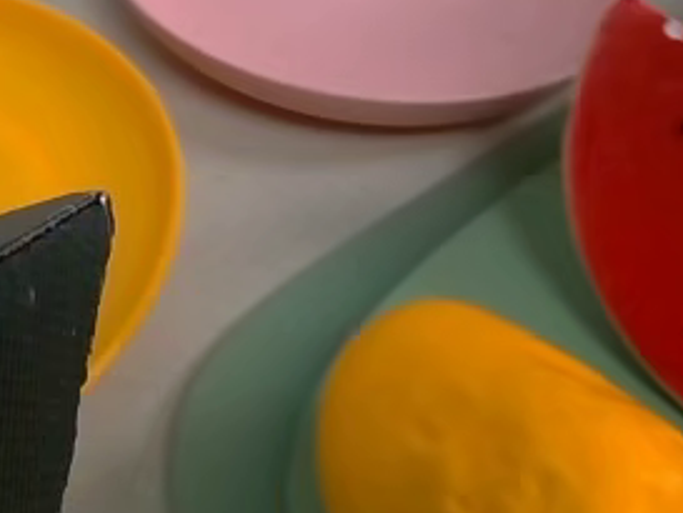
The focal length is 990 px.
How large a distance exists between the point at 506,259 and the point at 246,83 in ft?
0.294

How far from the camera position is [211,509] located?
20.3 cm

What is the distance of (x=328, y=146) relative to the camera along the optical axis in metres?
0.280

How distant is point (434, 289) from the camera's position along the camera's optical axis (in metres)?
0.239

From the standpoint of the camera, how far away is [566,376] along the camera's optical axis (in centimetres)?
17.9

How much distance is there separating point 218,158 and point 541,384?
127 millimetres

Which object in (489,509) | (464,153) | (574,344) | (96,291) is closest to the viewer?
(96,291)

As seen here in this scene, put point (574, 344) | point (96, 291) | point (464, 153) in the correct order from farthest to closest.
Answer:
point (464, 153)
point (574, 344)
point (96, 291)

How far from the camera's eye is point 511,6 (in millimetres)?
338

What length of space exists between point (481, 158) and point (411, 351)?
0.116 meters

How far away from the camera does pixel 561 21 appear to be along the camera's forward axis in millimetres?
332

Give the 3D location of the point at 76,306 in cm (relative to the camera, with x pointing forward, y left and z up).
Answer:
(9.3, 2.4, -0.4)

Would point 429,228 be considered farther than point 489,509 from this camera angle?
Yes

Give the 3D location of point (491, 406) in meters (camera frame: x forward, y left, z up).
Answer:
(0.173, -0.026, -0.025)

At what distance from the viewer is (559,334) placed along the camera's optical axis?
0.775ft

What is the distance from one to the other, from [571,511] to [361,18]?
0.658 ft

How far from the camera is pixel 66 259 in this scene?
90mm

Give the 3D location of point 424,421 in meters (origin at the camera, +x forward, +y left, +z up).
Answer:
(0.175, -0.014, -0.028)

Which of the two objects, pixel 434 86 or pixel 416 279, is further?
pixel 434 86

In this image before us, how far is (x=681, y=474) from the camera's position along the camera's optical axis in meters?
0.167

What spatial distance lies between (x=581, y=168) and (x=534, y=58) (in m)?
0.083

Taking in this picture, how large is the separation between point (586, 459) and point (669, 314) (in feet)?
0.253

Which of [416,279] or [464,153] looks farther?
[464,153]
